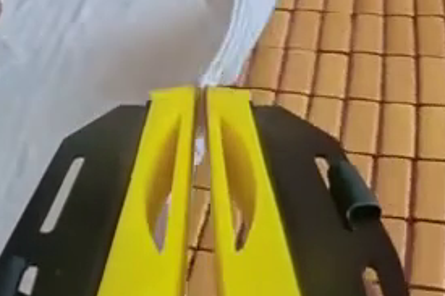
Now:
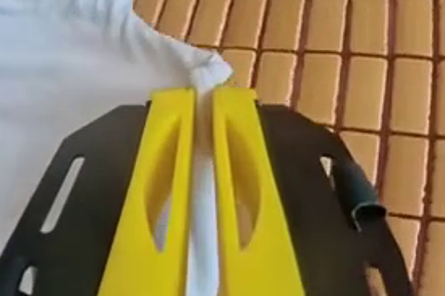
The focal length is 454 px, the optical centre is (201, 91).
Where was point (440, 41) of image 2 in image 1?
out of view
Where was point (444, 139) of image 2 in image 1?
out of view
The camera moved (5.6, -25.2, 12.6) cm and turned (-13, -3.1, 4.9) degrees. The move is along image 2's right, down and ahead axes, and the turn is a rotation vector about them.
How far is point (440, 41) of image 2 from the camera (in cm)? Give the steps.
Match in image 1: out of view, so can't triangulate
Estimated depth ≈ 23.0 cm
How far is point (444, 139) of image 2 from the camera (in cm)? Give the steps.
Match in image 1: out of view, so can't triangulate
Estimated depth ≈ 21.3 cm
